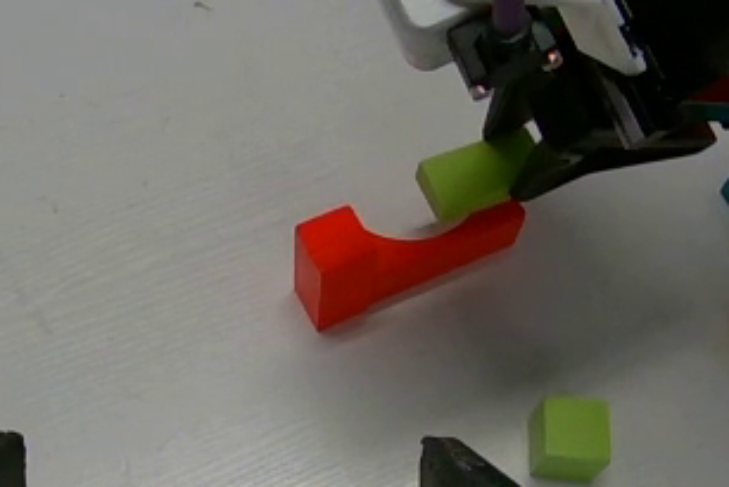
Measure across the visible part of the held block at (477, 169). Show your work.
Actual span: about 2.6 cm
Opposite edges: (470, 146), (490, 207)
Span in pixels = sqrt((490 - 470)^2 + (207 - 146)^2) = 64 px
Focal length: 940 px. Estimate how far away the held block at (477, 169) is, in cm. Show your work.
Depth = focal length * actual span / span in pixels = 940 * 2.6 / 64 = 38.2 cm
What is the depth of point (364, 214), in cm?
42.9
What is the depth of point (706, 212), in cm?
42.5
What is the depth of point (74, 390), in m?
0.40
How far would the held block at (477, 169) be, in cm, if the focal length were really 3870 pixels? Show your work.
Depth = focal length * actual span / span in pixels = 3870 * 2.6 / 64 = 157.2 cm
